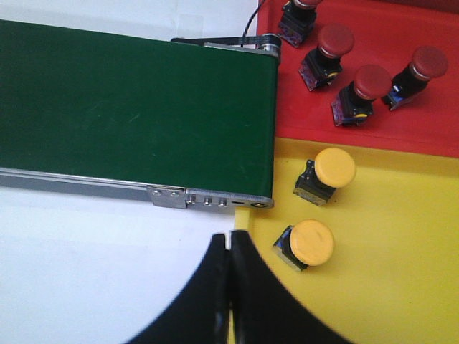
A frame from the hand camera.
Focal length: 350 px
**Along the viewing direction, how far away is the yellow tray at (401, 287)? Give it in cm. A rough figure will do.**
36 centimetres.

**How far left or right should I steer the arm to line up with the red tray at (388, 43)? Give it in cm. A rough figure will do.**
Right: 20 centimetres.

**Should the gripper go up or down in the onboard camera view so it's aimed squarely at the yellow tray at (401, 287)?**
Down.

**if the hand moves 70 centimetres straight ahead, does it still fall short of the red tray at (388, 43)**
Nope.

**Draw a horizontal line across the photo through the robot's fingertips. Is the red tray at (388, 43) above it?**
Yep.

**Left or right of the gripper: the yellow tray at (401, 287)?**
Right.

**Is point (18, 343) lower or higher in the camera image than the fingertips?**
Lower.

